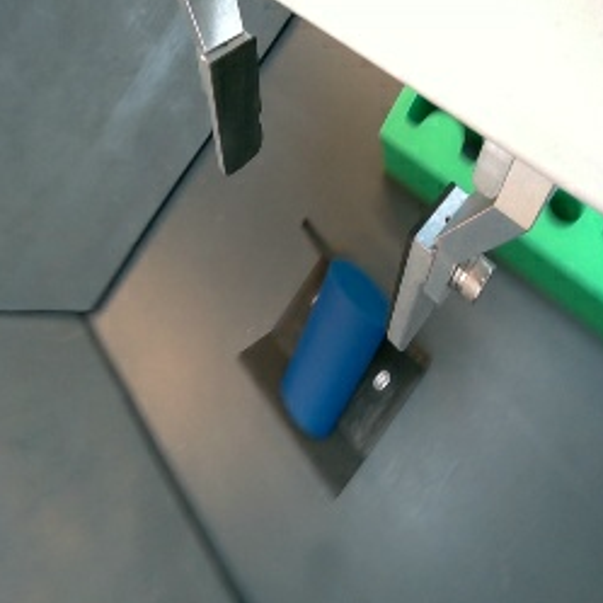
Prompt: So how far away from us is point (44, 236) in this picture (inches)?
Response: 15.3 inches

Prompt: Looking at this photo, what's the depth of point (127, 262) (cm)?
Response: 42.1 centimetres

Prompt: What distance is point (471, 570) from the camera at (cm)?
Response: 28.9 centimetres

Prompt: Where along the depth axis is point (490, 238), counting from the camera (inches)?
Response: 4.0 inches

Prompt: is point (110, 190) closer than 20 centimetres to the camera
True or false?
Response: false

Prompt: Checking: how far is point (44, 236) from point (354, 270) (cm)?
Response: 33.0 centimetres

